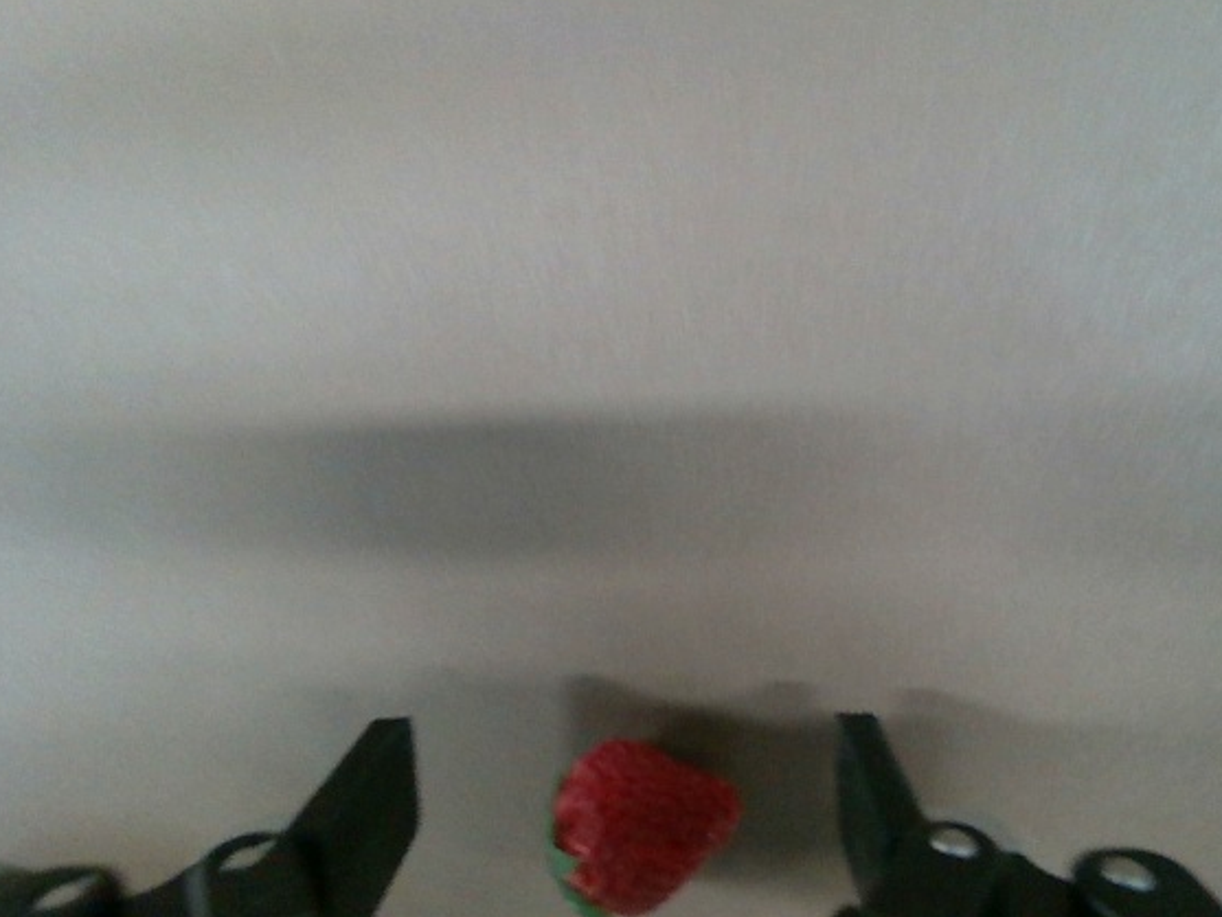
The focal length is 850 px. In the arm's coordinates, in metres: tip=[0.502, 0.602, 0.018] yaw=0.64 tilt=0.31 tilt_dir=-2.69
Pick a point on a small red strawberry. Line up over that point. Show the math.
Small red strawberry: pixel (643, 817)
Spot straight below the gripper: (625, 740)
Gap right in the image ~ 0.007 m
Gap up in the image ~ -0.011 m
Image right, in the arm's axes = (cos(yaw), sin(yaw)) = (cos(0.64), sin(0.64)) = (0.802, 0.597)
Image up, in the arm's axes = (-sin(yaw), cos(yaw)) = (-0.597, 0.802)
Move = gap right * image right + gap up * image up = 0.007 * (0.802, 0.597) + (-0.011) * (-0.597, 0.802) = (0.012, -0.005) m
Goal = tip + move = (0.502, 0.602) + (0.012, -0.005) = (0.514, 0.597) m
Distance to move = sqrt(0.012**2 + (-0.005)**2) = 0.013 m
Already lined up (within 0.02 m)? 0.013 < 0.02, so yes
